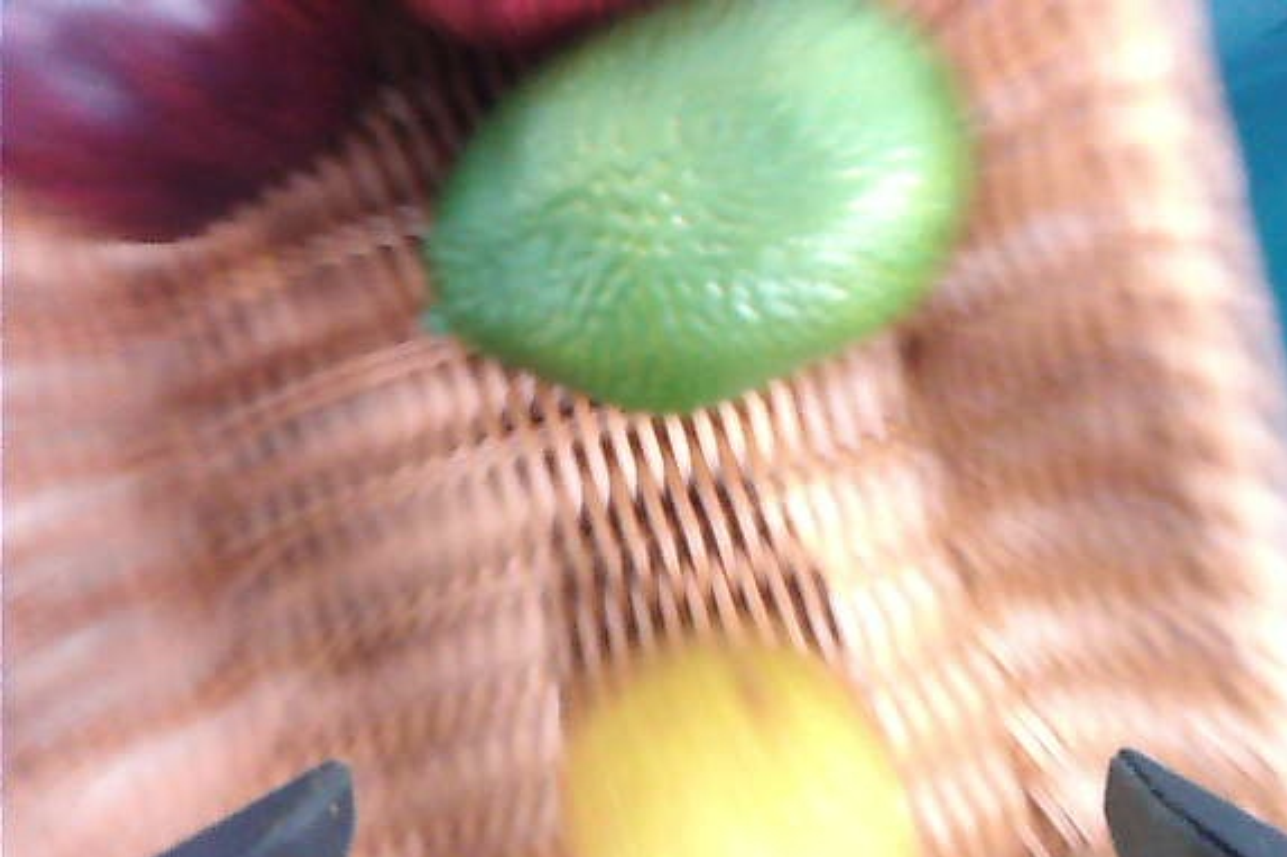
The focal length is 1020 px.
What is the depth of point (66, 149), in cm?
14.1
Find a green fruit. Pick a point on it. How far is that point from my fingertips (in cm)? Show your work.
Where the fingertips would meet: at (742, 784), depth ≈ 12.3 cm
Green fruit: at (698, 203), depth ≈ 14.3 cm
Ahead = object depth - fingertip depth = 14.3 - 12.3 = 2.0 cm
Right of the fingertips ≈ -0.6 cm
Down from the fingertips ≈ -7.7 cm
Distance = sqrt(ahead^2 + right^2 + down^2) = sqrt(2.0^2 + (-0.6)^2 + (-7.7)^2) = 8.0 cm
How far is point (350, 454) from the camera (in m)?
0.194
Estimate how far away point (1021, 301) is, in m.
0.162
